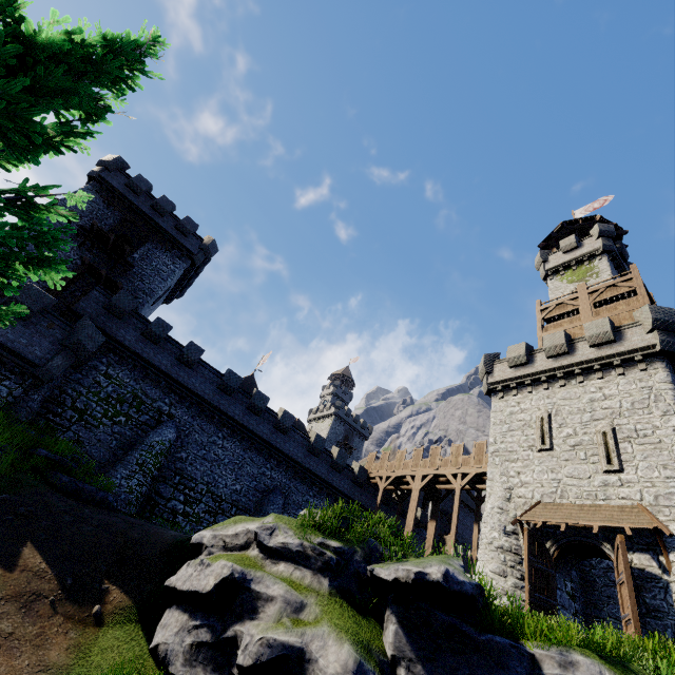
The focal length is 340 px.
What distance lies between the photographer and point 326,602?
354 inches

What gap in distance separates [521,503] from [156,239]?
3433 centimetres

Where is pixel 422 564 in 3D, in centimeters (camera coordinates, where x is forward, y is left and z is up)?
(865, -218, -582)

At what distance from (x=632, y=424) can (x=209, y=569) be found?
2036 cm

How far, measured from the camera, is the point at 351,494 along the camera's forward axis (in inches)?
1283

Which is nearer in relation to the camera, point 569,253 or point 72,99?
point 72,99

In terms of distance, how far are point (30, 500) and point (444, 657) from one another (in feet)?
51.2

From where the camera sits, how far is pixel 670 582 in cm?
1297

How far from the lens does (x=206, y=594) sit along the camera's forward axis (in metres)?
9.10

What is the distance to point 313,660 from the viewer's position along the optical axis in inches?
305

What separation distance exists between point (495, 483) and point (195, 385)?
22.1 meters

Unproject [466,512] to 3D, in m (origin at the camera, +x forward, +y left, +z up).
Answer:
(42.12, -16.13, -21.79)

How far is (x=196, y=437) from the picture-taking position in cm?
2581

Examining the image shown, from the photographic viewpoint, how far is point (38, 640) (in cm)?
911

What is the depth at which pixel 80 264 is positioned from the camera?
2614 centimetres

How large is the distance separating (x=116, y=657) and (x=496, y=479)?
63.4 feet

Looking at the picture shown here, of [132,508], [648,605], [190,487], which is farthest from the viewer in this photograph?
[190,487]

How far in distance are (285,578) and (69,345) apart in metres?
18.4

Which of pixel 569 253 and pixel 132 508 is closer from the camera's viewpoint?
pixel 132 508

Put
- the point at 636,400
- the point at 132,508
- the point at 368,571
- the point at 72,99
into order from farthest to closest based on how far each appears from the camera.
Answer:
the point at 132,508, the point at 636,400, the point at 368,571, the point at 72,99

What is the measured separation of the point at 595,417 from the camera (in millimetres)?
18797

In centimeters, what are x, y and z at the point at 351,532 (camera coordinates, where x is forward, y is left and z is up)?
(1092, -46, -630)
